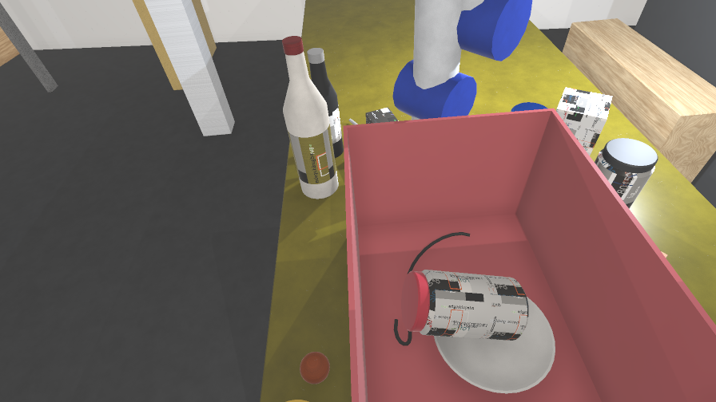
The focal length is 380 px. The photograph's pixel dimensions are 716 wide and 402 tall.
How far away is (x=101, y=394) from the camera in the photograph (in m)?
1.156

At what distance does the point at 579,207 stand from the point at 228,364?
111.1cm

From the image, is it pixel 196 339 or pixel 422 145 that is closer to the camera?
pixel 422 145

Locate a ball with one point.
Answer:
(314, 368)

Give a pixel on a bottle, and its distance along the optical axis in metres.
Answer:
[308,126], 0.633 metres

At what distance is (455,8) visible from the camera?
0.510 metres

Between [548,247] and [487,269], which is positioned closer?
[548,247]

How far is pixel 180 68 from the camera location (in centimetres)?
179.4

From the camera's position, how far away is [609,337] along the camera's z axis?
0.444 meters

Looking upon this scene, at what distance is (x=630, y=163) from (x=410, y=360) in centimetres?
43.9

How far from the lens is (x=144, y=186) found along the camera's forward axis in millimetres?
1821

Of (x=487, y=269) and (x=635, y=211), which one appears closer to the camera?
(x=487, y=269)

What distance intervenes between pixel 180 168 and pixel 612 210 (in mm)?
1888

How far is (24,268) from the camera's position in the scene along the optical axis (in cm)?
151.9

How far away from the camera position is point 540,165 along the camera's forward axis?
1.904 ft

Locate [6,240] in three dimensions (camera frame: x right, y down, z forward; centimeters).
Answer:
(-151.1, 17.0, 163.3)

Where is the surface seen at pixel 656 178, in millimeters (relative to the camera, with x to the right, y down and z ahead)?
(575, -44, 732)

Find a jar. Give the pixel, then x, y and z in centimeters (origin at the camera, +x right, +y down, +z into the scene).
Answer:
(463, 305), at (12.8, 12.6, 46.0)

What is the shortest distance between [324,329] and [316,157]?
0.966 feet

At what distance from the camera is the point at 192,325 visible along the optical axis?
1296 millimetres
